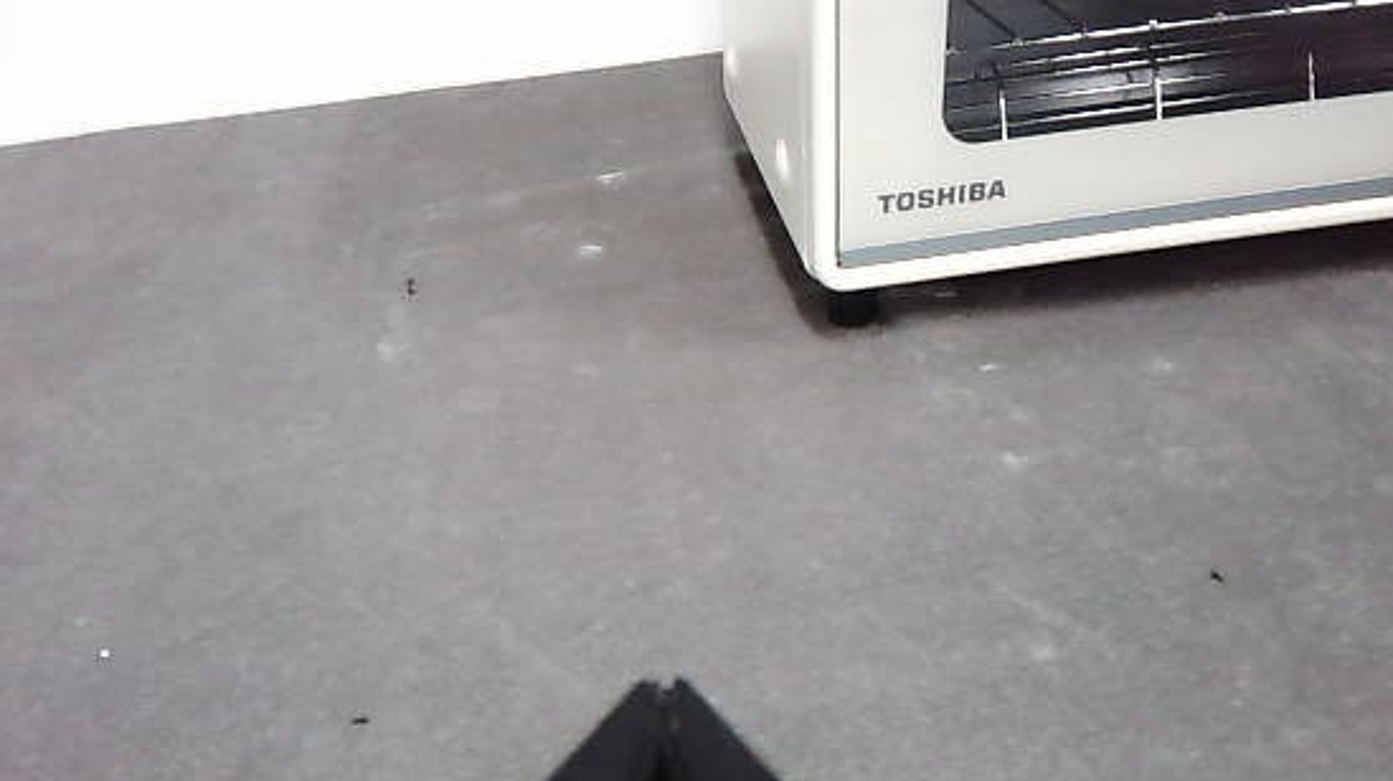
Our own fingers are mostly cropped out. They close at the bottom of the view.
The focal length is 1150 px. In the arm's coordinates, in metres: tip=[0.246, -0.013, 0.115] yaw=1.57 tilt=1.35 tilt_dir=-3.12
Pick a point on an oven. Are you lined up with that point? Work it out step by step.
Oven: pixel (1099, 67)
Where the gripper would land if lowered vertically: below the picture
Error right in the picture ≈ 0.132 m
Error up in the picture ≈ 0.278 m
Picture right, in the arm's axes = (cos(yaw), sin(yaw)) = (cos(1.57), sin(1.57)) = (0.001, 1.000)
Picture up, in the arm's axes = (-sin(yaw), cos(yaw)) = (-1.000, 0.001)
Move = error right * picture right + error up * picture up = 0.132 * (0.001, 1.000) + 0.278 * (-1.000, 0.001) = (-0.278, 0.132) m
Goal = tip + move = (0.246, -0.013) + (-0.278, 0.132) = (-0.032, 0.119) m
Distance to move = sqrt((-0.278)^2 + 0.132^2) = 0.308 m
Lined up (within 0.02 m)? 0.308 >= 0.02, so no
